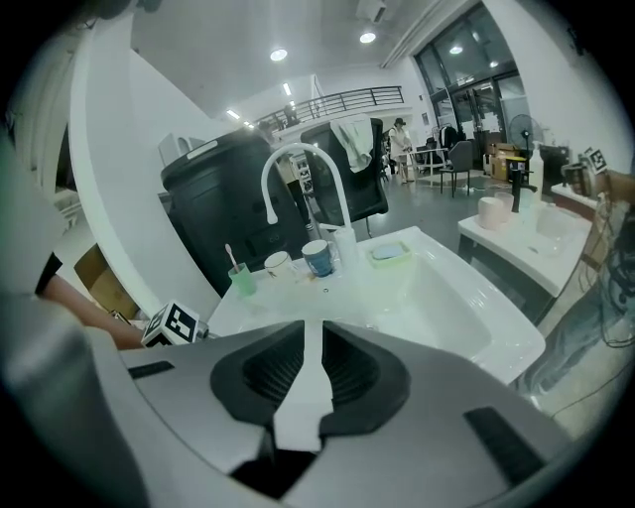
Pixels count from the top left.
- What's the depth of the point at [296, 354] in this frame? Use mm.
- 95 mm
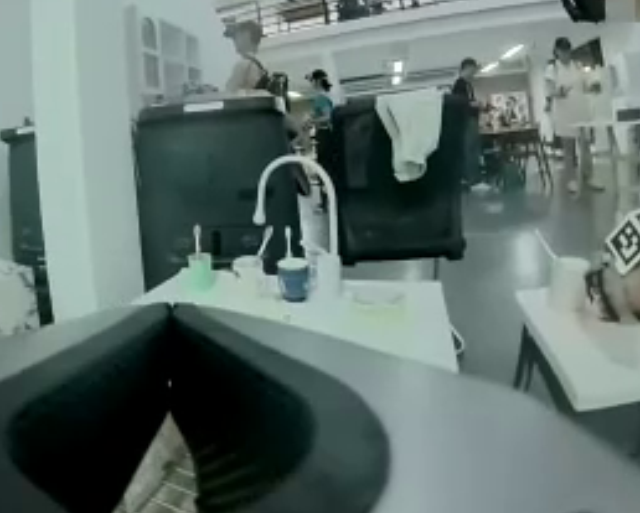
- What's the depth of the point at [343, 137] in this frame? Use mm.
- 1351 mm
